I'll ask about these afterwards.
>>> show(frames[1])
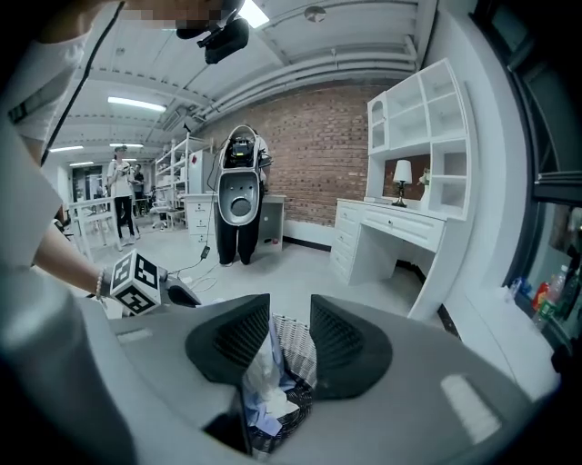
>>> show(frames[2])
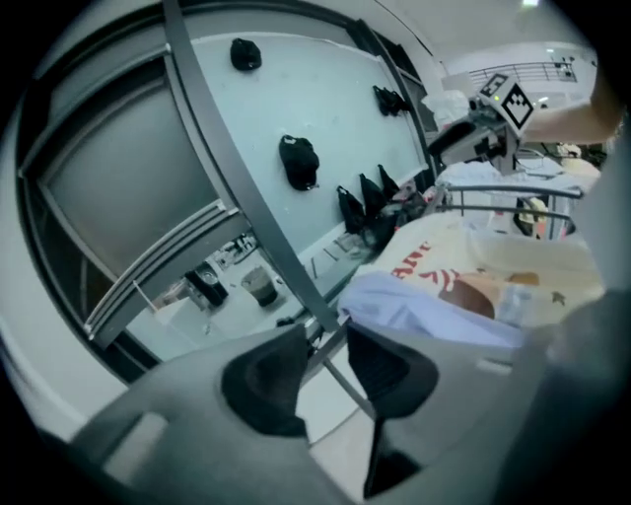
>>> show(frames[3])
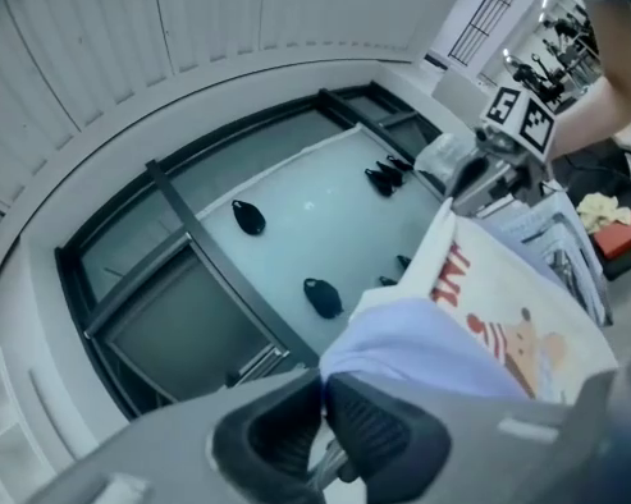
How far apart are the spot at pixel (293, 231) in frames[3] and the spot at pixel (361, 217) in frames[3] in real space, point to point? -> 1.6 ft
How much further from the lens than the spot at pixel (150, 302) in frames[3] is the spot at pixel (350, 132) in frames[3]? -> 2.5 ft
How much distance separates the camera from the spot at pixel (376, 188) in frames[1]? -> 4.4 ft
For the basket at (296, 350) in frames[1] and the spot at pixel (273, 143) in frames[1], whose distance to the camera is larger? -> the spot at pixel (273, 143) in frames[1]
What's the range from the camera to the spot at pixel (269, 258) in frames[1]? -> 5.1 ft
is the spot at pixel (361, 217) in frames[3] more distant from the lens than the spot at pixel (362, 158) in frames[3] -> no
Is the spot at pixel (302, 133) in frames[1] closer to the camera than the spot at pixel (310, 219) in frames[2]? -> no
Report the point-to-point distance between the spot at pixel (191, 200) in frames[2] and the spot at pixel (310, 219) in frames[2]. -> 1.7 ft
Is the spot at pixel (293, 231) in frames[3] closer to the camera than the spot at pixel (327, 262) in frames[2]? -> no
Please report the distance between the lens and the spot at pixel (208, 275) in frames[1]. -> 3.7 ft
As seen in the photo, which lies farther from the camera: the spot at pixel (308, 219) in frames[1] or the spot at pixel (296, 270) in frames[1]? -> the spot at pixel (308, 219) in frames[1]
